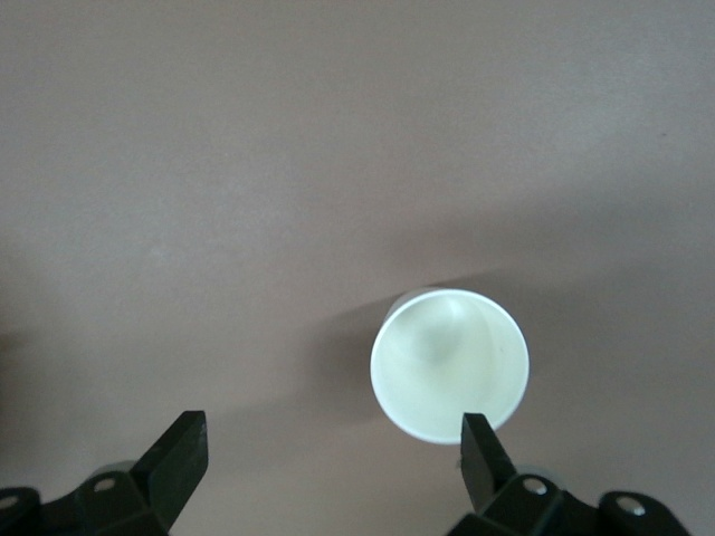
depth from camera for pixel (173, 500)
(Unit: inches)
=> 5.0 inches
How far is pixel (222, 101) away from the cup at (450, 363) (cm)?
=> 22.8 centimetres
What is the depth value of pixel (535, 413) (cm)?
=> 29.9 centimetres
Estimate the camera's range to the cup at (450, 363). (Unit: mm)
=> 290 millimetres
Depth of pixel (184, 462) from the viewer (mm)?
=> 135 millimetres
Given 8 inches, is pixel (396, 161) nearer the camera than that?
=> no
